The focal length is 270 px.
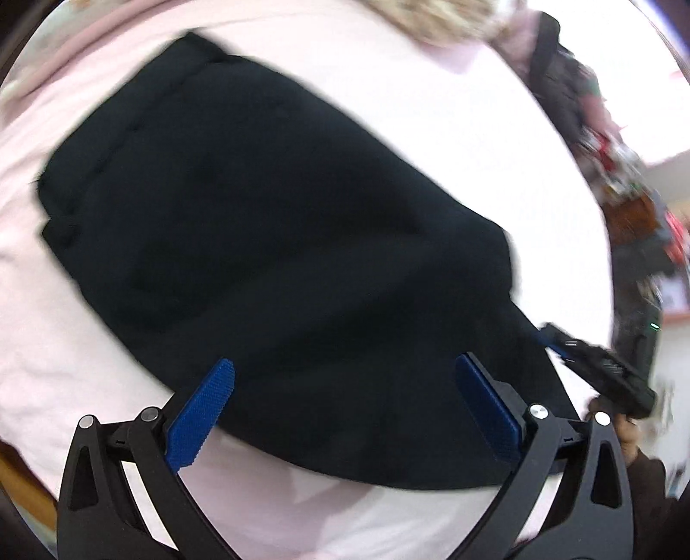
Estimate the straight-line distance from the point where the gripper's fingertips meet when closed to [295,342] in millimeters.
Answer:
44

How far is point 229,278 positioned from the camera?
0.514 ft

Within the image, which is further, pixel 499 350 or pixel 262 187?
pixel 499 350

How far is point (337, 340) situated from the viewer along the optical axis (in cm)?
17.5

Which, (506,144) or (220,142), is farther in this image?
(506,144)

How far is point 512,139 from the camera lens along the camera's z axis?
0.433 m

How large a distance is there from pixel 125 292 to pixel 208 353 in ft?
0.229

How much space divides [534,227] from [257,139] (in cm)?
46.7

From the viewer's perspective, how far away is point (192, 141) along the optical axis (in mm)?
156

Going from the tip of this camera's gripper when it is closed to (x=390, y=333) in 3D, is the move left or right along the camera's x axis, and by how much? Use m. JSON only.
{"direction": "right", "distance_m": 0.035}

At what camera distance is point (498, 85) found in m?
0.506

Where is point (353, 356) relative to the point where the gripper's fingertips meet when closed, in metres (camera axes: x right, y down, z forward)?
(0.008, 0.016, 0.048)

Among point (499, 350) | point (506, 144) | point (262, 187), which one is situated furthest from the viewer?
point (506, 144)

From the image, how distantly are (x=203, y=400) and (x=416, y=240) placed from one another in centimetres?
17.3

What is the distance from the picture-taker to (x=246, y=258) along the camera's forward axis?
162mm

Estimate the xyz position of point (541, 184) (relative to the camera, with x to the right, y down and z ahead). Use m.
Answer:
(0.454, -0.224, 0.458)

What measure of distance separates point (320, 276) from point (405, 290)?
6.4 centimetres

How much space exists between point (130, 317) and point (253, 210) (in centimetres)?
11.0

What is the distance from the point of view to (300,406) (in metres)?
0.159

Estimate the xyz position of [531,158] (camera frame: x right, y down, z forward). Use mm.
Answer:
(444, -292, 464)

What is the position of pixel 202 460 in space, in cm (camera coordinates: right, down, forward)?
(-9.8, 12.5, 13.6)

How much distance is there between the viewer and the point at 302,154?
175 mm

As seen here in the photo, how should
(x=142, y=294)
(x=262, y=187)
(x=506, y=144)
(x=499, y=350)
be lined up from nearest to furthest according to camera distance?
(x=142, y=294)
(x=262, y=187)
(x=499, y=350)
(x=506, y=144)

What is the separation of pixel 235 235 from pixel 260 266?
0.086 feet

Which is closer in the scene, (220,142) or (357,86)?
(220,142)

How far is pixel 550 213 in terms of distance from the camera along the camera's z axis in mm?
450

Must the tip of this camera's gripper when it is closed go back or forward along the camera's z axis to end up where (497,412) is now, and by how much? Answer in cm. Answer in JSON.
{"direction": "back", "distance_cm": 6.1}
